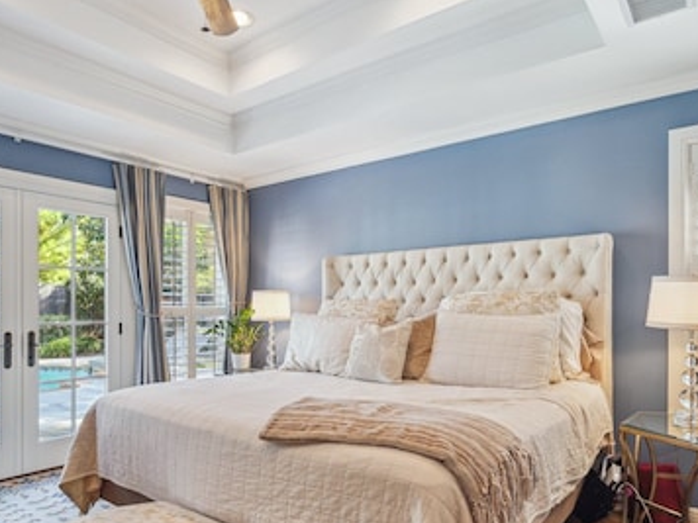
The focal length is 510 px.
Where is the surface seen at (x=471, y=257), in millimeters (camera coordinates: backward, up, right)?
(-3658, 4, 847)

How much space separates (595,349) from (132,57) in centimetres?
330

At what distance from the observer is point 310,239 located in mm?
4767

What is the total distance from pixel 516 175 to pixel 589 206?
1.74 ft

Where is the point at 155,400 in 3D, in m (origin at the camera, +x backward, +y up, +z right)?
(-2.35, -0.67, -0.92)

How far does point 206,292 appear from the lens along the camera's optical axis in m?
4.93

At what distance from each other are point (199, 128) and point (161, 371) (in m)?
2.01

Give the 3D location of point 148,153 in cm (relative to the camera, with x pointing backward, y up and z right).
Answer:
(-427, 85, -166)

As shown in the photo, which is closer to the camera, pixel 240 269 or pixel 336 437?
pixel 336 437

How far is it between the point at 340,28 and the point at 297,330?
200cm

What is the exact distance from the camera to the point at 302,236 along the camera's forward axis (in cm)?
483

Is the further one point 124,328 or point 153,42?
point 124,328

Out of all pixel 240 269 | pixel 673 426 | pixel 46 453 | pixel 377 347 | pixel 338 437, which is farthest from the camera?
pixel 240 269

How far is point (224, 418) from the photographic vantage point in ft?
6.60

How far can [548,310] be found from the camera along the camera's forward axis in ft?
9.94

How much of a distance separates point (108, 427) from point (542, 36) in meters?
3.04

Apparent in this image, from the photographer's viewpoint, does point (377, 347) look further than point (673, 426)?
Yes

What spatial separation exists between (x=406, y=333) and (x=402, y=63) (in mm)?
1697

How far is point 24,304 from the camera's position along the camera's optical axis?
3638 millimetres

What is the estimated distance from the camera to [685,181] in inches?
119

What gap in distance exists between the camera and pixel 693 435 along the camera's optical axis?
2.24 meters

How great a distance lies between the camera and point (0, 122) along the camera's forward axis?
3.53 m

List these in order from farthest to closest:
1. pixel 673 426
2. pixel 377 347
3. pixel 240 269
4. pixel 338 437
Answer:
1. pixel 240 269
2. pixel 377 347
3. pixel 673 426
4. pixel 338 437
